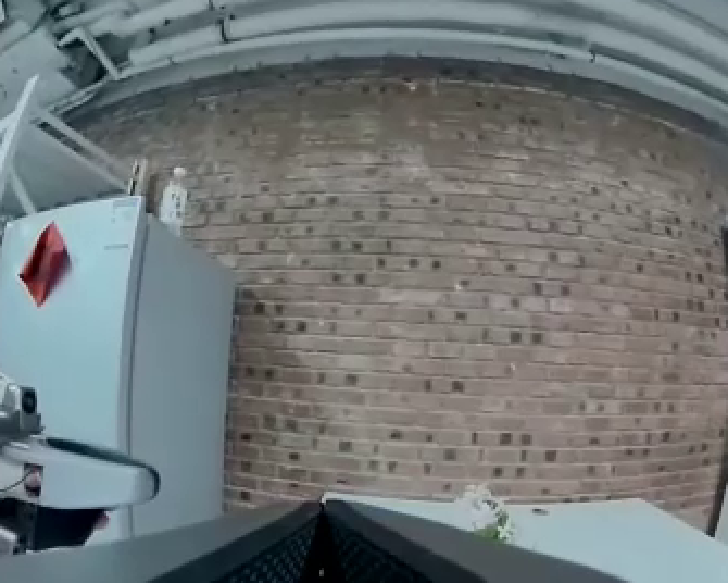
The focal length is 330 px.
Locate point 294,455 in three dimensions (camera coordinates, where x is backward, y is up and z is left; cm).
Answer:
(-102.4, -56.7, 23.5)

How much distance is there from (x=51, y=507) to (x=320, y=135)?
1.38m

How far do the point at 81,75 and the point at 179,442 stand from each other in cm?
201.7

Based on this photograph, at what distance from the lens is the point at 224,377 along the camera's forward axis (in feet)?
3.27

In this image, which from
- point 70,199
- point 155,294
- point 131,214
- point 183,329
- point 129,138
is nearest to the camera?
point 131,214

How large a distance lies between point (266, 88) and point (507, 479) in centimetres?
184.7

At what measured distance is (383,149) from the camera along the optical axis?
1.24 metres

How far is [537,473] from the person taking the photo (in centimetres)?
97.4

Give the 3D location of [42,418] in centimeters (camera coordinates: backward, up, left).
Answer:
(-48.1, -25.7, 70.0)

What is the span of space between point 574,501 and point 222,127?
2.04 meters

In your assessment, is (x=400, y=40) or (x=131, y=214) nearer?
(x=131, y=214)

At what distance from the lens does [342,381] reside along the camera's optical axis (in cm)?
107.4

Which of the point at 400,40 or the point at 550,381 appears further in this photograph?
the point at 400,40

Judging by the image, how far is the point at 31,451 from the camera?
119 millimetres

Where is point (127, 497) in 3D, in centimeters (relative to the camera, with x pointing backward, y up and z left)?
(-14.7, -12.5, 14.7)

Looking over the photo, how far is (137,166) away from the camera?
1.21 meters

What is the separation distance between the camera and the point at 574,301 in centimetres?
109.1

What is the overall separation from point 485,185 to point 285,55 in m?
1.08

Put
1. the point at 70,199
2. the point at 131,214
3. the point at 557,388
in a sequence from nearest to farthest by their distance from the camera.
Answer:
the point at 131,214
the point at 557,388
the point at 70,199

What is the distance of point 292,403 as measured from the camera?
1064 millimetres

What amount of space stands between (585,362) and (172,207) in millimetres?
1397

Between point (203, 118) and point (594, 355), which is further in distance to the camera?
point (203, 118)

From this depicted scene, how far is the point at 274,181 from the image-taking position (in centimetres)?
124.0
